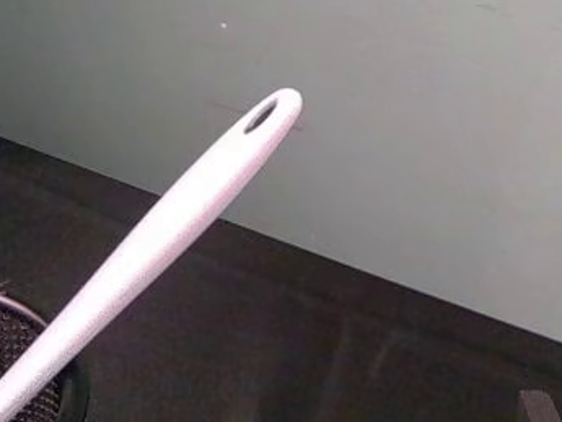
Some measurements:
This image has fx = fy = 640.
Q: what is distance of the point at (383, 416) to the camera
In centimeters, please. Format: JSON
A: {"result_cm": 31.0}
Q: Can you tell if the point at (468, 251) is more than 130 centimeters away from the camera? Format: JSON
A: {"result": false}
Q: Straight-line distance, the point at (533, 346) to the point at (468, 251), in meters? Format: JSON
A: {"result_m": 0.365}
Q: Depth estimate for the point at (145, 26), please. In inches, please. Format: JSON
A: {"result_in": 28.9}
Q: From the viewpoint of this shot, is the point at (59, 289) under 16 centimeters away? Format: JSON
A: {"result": false}
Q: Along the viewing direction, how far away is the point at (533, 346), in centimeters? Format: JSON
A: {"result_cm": 35.4}
